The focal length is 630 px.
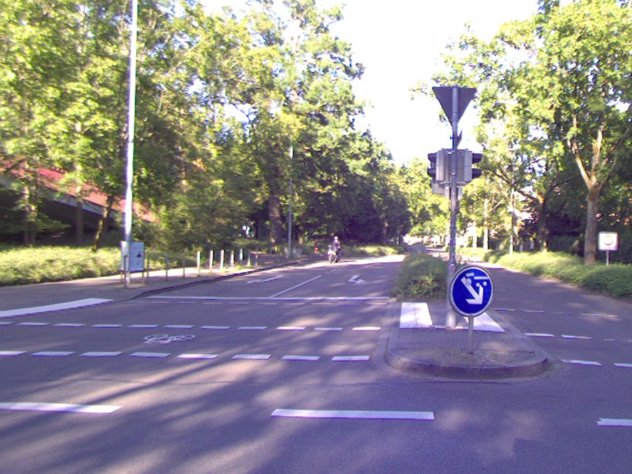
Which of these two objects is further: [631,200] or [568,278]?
[631,200]

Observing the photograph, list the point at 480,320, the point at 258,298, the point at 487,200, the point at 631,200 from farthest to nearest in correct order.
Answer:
the point at 487,200
the point at 631,200
the point at 258,298
the point at 480,320

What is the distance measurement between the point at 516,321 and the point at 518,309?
225 cm

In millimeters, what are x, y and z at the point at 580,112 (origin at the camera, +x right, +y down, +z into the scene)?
(13046, -5891, 29714)

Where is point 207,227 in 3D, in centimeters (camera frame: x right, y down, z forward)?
(-583, -48, 3620)

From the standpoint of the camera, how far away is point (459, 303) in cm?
801

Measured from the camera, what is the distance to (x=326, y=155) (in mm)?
56099

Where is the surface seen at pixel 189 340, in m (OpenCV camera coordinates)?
(-1.83, 1.48, 9.75)

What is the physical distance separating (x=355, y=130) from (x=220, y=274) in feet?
96.5

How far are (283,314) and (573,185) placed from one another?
3553cm

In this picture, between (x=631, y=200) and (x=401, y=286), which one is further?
(x=631, y=200)

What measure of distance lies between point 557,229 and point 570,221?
1.26m

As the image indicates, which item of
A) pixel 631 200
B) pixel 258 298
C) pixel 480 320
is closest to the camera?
pixel 480 320

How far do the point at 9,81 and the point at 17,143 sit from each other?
3.56 meters

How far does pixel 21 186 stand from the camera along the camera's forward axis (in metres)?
25.7

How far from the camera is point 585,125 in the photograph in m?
27.4

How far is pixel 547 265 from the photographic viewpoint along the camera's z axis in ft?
95.3

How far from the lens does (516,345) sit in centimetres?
818

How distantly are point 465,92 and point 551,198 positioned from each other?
4746cm

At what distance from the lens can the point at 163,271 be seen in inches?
900

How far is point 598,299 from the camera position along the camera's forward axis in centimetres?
1664

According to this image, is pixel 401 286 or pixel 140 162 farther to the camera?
pixel 140 162

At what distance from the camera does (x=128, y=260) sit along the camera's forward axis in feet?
66.7
